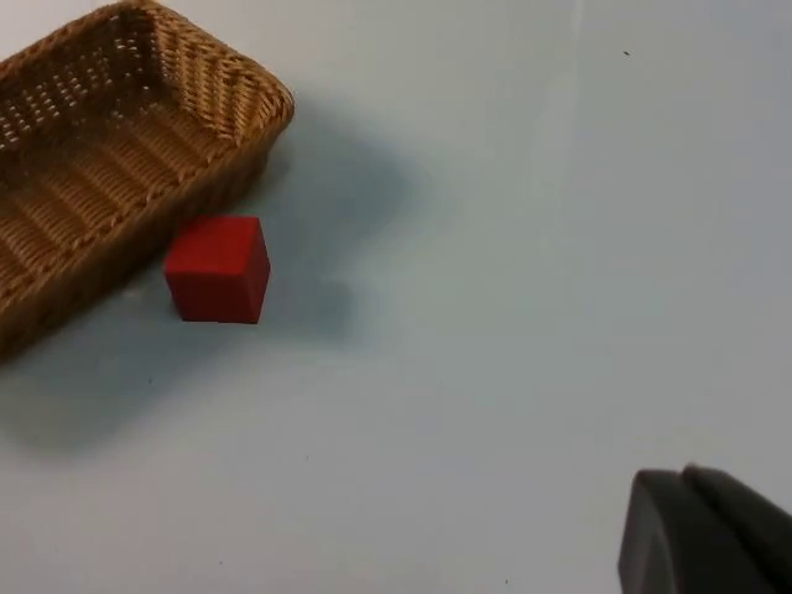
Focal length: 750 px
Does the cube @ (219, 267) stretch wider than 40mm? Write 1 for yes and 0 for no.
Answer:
1
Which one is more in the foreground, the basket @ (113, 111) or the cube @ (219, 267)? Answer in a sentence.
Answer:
Of the basket @ (113, 111) and the cube @ (219, 267), the shallower in depth is the cube.
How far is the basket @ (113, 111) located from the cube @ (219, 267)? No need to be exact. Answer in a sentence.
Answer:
Going straight from the basket @ (113, 111) to the cube @ (219, 267) covers 0.24m.
